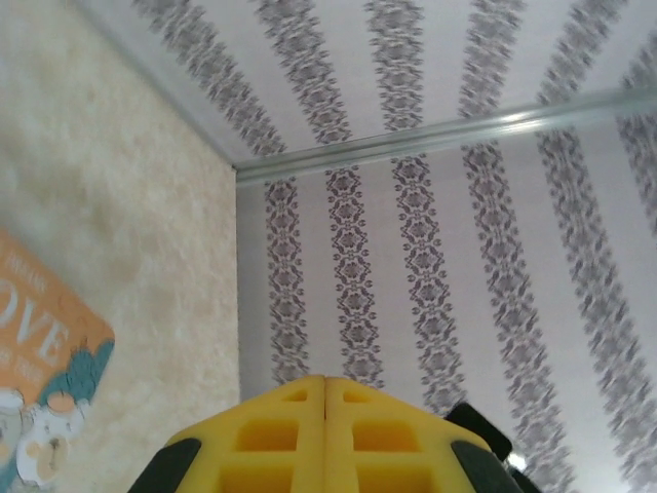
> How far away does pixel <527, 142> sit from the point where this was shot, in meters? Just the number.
0.752
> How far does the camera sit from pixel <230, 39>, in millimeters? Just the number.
544
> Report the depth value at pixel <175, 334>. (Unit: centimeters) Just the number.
52.6
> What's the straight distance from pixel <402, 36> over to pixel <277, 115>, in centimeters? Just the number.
24.9
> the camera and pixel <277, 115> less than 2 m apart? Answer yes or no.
yes
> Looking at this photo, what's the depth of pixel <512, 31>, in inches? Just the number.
22.5
